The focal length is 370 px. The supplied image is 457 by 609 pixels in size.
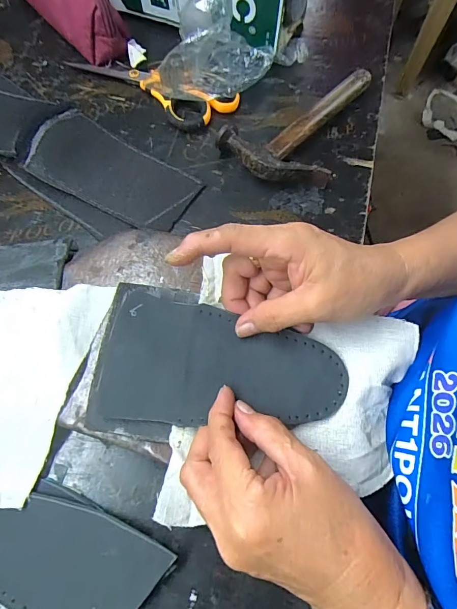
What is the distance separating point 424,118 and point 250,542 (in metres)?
1.643

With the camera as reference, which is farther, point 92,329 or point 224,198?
point 224,198

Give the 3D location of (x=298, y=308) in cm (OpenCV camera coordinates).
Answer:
(4.6, 0.3, 24.5)

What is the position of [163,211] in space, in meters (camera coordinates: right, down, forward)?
(-0.062, -0.088, 0.352)

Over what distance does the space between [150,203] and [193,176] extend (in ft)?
0.170

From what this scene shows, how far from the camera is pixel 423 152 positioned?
136.1 cm

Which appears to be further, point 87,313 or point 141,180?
point 141,180

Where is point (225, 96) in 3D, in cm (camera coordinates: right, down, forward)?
(-0.3, -22.6, 40.4)

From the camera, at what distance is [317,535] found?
0.183 m

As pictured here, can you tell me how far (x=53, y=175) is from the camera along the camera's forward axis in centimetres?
35.8

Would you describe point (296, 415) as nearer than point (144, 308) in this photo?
Yes

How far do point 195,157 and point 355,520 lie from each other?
0.345 m

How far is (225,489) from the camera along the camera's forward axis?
19.7 cm

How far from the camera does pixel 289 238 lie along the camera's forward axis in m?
0.237

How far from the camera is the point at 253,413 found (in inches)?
9.41

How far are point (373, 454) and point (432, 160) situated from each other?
4.583ft

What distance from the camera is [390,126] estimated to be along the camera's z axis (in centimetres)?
142.2

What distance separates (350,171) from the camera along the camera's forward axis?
1.245 ft

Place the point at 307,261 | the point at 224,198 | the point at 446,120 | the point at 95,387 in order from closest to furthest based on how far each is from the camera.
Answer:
the point at 307,261 < the point at 95,387 < the point at 224,198 < the point at 446,120

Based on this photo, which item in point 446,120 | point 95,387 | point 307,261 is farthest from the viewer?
point 446,120

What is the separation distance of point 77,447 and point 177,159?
0.287m

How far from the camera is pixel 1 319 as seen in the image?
0.966 feet

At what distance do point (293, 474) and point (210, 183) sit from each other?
278 mm
